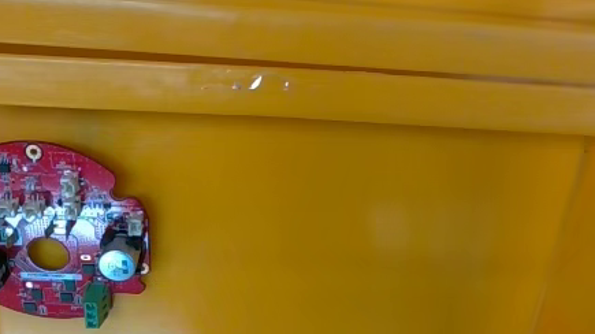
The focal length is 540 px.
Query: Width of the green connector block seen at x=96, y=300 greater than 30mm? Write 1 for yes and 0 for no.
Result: 0
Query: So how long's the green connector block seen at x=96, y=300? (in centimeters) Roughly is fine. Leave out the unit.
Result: 2
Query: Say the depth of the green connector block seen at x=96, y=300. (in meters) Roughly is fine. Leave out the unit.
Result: 0.24
